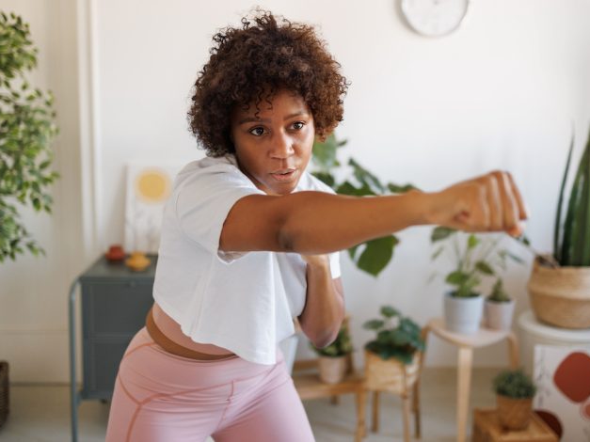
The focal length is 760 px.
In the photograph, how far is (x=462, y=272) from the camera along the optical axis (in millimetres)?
3011

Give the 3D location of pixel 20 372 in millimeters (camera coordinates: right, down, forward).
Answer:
(-1270, 703, 3543)

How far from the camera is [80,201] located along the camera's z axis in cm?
341

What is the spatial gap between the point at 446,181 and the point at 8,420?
7.12ft

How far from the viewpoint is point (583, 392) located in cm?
287

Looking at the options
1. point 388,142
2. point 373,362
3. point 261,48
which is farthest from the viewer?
point 388,142

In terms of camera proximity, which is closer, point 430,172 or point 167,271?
point 167,271

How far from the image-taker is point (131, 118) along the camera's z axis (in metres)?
3.33

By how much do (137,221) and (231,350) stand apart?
6.90 ft

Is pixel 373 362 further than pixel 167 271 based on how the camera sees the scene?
Yes

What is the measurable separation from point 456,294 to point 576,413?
2.09 feet

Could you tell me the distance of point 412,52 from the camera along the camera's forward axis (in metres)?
3.35

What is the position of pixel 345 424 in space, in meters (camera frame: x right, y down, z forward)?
(0.22, 0.87, 3.22)

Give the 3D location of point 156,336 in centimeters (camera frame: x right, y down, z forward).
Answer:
(-26, 22, 142)

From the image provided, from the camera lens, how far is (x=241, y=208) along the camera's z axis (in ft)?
3.32

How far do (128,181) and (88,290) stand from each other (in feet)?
1.98

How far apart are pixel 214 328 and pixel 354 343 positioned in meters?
2.38

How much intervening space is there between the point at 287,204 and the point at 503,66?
2.68m

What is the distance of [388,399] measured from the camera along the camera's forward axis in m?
3.47

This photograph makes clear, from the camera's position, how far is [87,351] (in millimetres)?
2950

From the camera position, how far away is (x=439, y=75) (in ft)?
11.1

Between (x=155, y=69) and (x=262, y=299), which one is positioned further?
(x=155, y=69)

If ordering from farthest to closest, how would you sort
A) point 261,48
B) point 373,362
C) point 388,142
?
point 388,142, point 373,362, point 261,48
